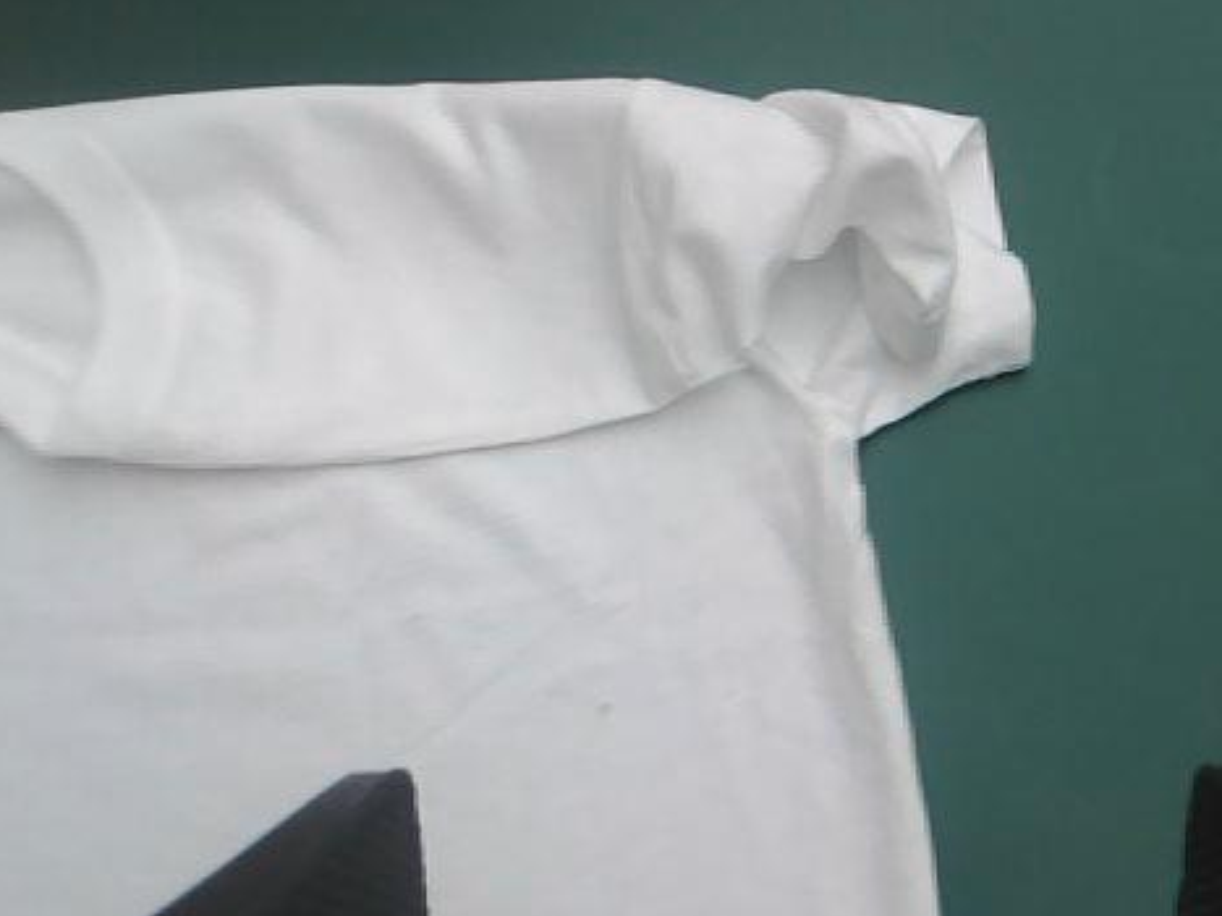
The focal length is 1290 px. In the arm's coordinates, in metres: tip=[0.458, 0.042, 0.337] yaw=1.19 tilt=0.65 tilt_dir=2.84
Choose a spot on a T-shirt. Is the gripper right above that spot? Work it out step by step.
T-shirt: pixel (417, 608)
Spot straight below the gripper: (828, 890)
Gap right in the picture ≈ -0.124 m
Gap up in the picture ≈ 0.079 m
Picture right, in the arm's axes = (cos(yaw), sin(yaw)) = (cos(1.19), sin(1.19)) = (0.372, 0.928)
Picture up, in the arm's axes = (-sin(yaw), cos(yaw)) = (-0.928, 0.372)
Move = gap right × picture right + gap up × picture up = -0.124 × (0.372, 0.928) + 0.079 × (-0.928, 0.372) = (-0.119, -0.086) m
Goal = tip + move = (0.458, 0.042) + (-0.119, -0.086) = (0.339, -0.044) m
Length of the move = √((-0.119)² + (-0.086)²) = 0.147 m
Lined up (within 0.02 m)? 0.147 ≥ 0.02, so no
